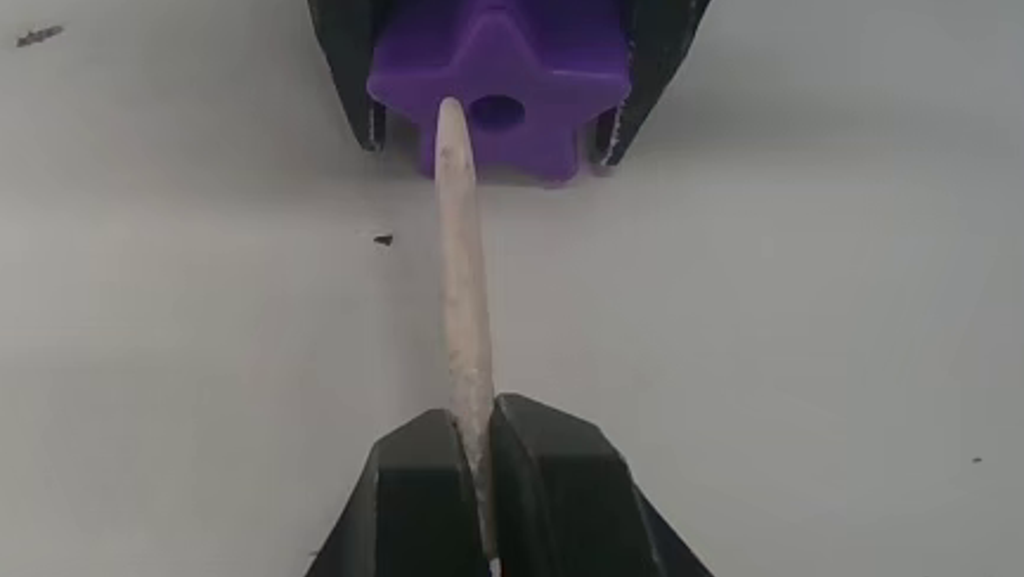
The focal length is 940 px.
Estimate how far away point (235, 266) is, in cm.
12.5
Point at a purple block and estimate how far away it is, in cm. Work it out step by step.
Position in the image: (495, 22)
Opposite edges: (397, 1), (629, 46)
Size in pixels = √((629 - 397)² + (46 - 1)²) = 236 px
Actual size ≈ 2.9 cm
Distance = focal length · actual size / size in pixels = 940 · 2.9 / 236 = 11.6 cm
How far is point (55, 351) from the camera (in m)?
0.12
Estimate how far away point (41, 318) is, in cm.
12.3
